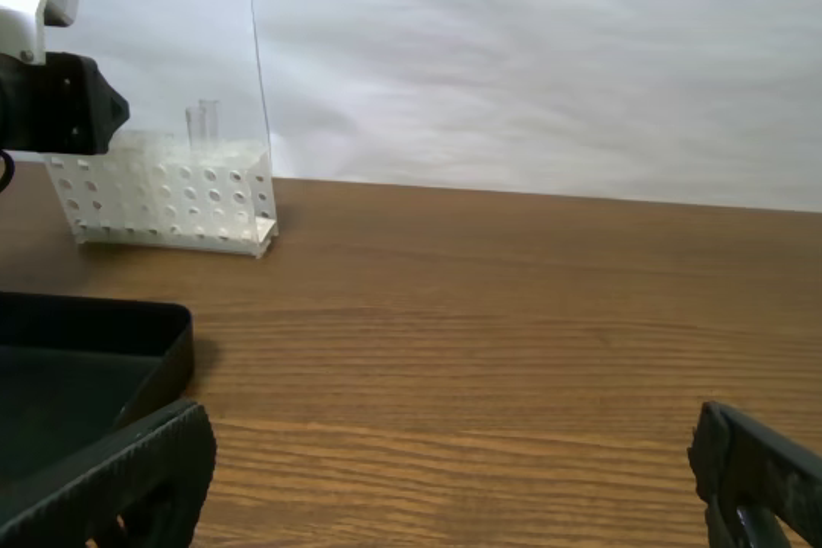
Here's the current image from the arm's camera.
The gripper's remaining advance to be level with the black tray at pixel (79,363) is 7 inches.
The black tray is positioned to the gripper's left.
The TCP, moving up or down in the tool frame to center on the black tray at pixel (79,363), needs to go 5 inches down.
